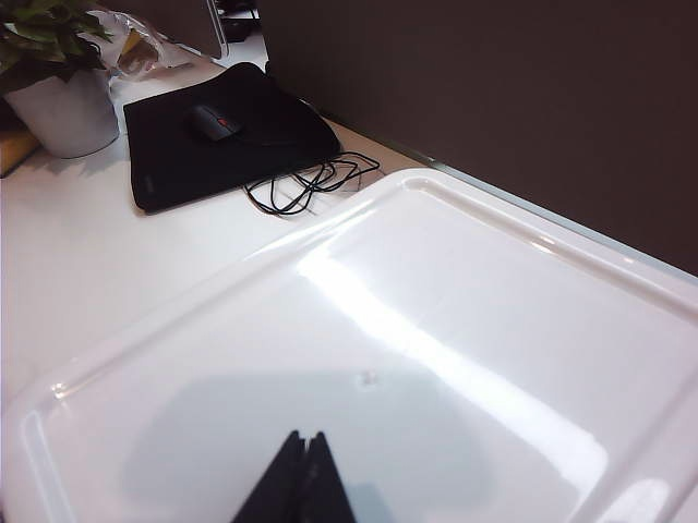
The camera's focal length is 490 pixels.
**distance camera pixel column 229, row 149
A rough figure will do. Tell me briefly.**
Roughly 0.72 metres.

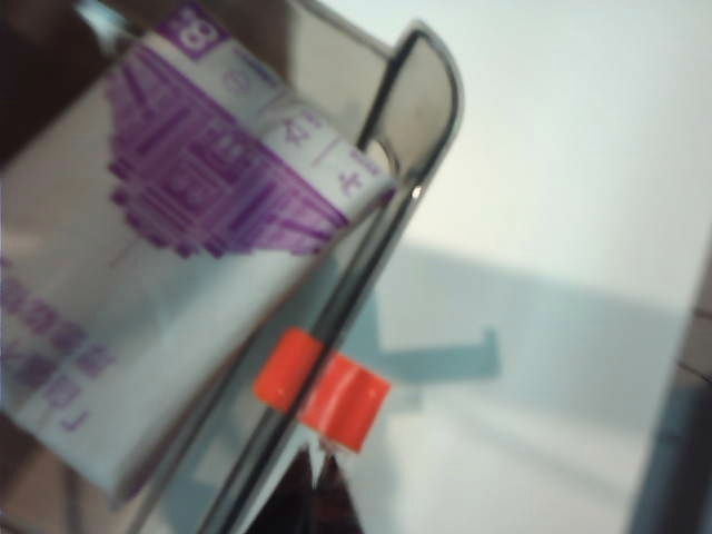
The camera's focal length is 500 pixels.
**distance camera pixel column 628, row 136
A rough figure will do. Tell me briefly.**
Roughly 0.27 metres.

